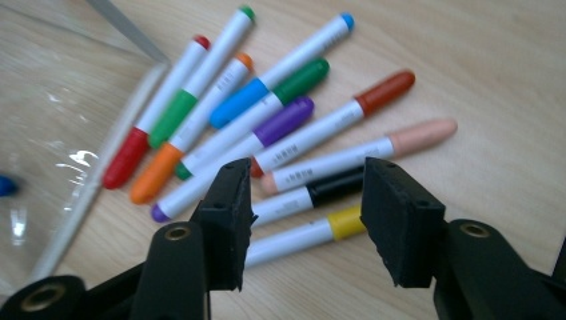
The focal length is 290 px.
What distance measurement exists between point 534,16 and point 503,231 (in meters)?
0.168

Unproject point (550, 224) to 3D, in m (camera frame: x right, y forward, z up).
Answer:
(0.168, 0.180, -0.041)

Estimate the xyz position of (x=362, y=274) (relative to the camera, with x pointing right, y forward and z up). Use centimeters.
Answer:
(5.1, 18.4, -7.3)

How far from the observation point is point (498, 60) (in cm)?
21.3

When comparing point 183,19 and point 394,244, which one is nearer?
point 394,244

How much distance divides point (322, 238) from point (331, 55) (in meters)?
0.141

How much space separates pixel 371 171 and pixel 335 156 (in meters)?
0.102

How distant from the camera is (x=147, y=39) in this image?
21.3 cm

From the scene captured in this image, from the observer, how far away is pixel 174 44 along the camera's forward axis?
0.246m

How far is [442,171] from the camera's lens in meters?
0.196

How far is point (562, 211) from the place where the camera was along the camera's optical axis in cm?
18.2

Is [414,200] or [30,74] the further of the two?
[30,74]

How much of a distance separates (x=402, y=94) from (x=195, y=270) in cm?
19.5

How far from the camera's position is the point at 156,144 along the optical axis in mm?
209

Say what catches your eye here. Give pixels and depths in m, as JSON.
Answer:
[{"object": "markers", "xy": [294, 150], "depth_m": 0.198}]

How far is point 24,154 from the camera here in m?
0.229

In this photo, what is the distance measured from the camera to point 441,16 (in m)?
0.229
